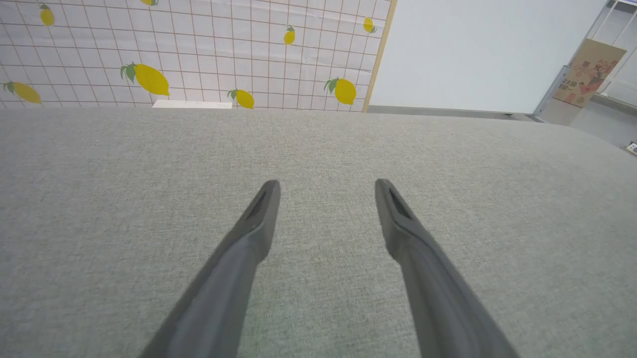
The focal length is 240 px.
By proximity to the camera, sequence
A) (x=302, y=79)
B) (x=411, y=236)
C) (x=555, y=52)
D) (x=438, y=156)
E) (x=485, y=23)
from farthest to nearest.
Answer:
(x=555, y=52)
(x=485, y=23)
(x=302, y=79)
(x=438, y=156)
(x=411, y=236)

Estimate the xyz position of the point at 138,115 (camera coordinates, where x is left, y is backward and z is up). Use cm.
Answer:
(19.1, -26.1, 5.9)

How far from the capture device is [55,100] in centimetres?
66.6

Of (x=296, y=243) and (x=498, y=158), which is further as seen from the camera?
(x=498, y=158)

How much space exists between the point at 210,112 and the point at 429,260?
0.930ft

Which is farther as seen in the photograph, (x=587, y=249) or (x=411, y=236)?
(x=587, y=249)

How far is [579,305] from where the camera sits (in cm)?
14.8

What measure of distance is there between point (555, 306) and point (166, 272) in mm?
236

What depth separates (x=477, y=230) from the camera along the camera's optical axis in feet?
0.610

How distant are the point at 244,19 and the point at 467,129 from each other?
2.009 ft

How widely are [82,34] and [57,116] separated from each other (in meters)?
0.548

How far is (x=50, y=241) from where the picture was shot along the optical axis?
135mm

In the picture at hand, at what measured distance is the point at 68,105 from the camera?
68.7 centimetres

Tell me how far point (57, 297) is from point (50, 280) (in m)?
0.012

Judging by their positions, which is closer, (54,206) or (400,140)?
(54,206)

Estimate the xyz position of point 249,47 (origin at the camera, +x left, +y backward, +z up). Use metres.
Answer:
(0.190, -0.694, 0.350)

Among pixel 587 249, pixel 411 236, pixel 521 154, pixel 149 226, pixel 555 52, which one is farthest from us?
pixel 555 52

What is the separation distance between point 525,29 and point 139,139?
4.799ft

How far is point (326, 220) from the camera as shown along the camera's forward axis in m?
0.174

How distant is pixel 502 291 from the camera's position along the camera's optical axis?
0.489 ft

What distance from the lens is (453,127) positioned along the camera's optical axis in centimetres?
34.6

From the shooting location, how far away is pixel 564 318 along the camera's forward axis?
14.0 centimetres

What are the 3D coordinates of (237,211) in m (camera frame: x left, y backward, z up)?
(0.054, -0.170, -0.029)
